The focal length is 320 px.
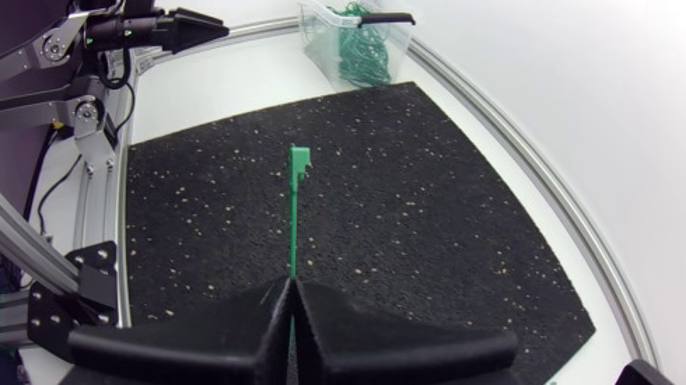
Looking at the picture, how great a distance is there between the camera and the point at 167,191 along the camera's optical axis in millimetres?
422

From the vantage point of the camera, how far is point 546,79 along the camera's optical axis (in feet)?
1.541

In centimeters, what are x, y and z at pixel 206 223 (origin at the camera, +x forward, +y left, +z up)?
(39.6, 18.1, -4.1)

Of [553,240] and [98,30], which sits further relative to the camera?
[553,240]

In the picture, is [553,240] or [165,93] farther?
[165,93]

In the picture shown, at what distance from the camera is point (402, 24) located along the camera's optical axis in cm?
52.7

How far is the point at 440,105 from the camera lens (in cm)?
63.4

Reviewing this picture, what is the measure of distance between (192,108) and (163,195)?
0.229 metres

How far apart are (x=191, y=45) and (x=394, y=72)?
0.414 m

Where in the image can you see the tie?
(300, 160)

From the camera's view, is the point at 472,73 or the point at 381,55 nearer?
the point at 381,55

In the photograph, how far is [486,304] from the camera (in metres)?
0.361

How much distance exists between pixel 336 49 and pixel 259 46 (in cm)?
30.5

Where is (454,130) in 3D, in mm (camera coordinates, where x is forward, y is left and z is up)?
(564, -210, 114)

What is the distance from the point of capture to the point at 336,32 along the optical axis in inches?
20.01

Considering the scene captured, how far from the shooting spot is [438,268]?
15.31 inches

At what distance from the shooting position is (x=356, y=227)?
416 millimetres

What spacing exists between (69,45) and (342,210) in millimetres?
423
